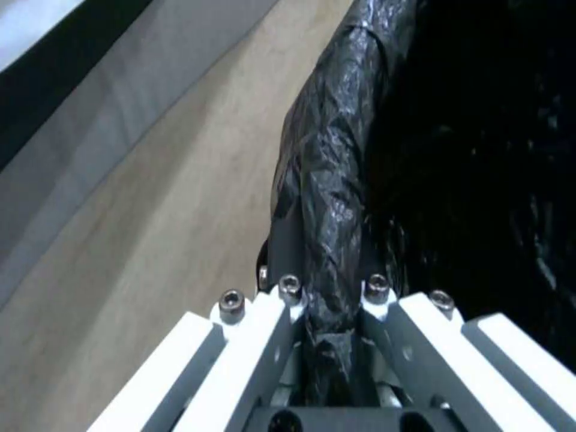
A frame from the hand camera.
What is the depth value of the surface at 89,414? Around 393 mm.
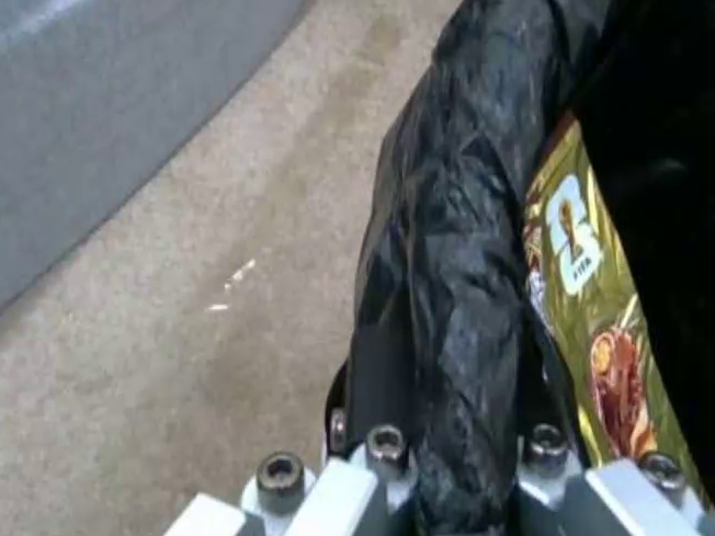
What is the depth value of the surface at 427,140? Around 122 mm.
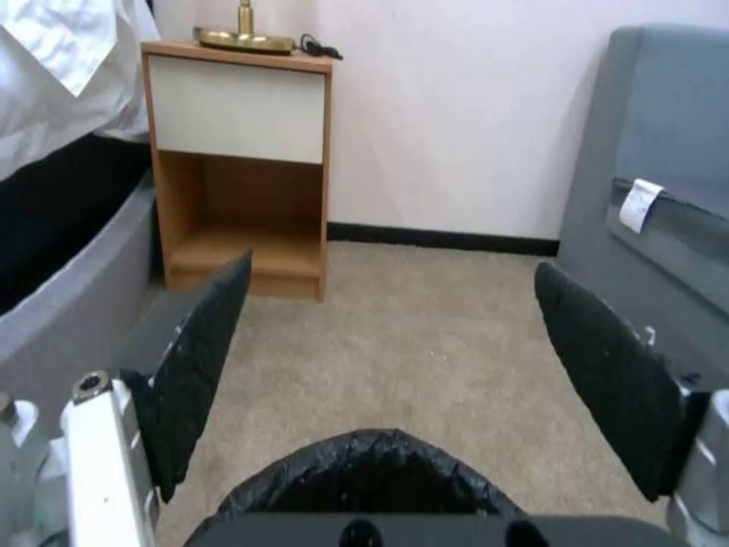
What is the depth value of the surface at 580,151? Around 1206 mm.
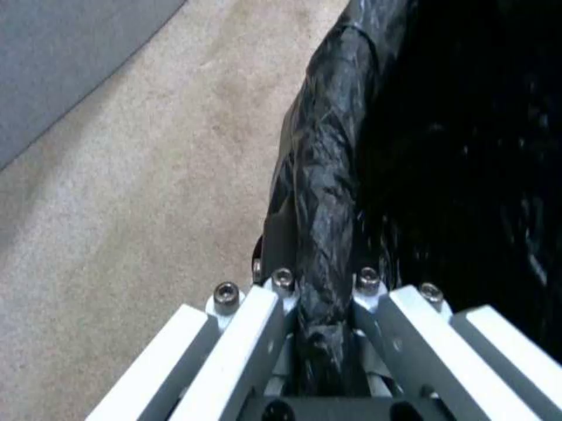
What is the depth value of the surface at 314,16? Around 671 mm.
